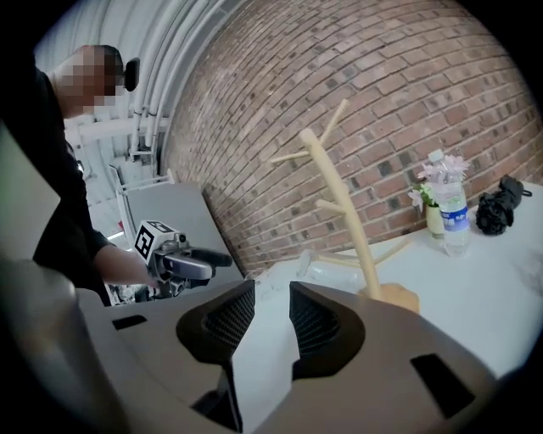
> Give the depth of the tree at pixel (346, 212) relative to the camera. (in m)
0.156 m
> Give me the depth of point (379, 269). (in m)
0.273 m
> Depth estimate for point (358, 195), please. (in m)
0.397 m
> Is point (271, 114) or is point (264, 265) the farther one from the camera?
point (264, 265)
